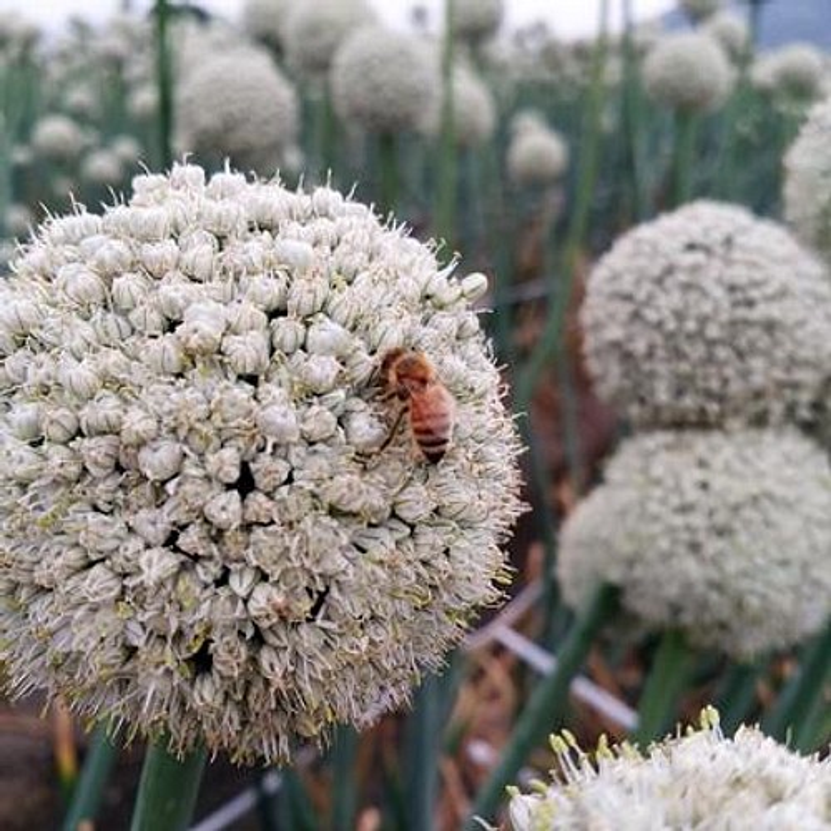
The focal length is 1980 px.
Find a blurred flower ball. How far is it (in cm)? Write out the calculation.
Location: (236, 110)
Edges: (181, 83), (293, 138)
Apparent span = √((293 − 181)² + (138 − 83)²) = 125 px
Real span ≈ 6.4 cm
Depth = focal length × real span / apparent span = 1980 × 6.4 / 125 = 101.4 cm
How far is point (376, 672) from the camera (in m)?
0.493
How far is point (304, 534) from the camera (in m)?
0.471
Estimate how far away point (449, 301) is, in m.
0.511
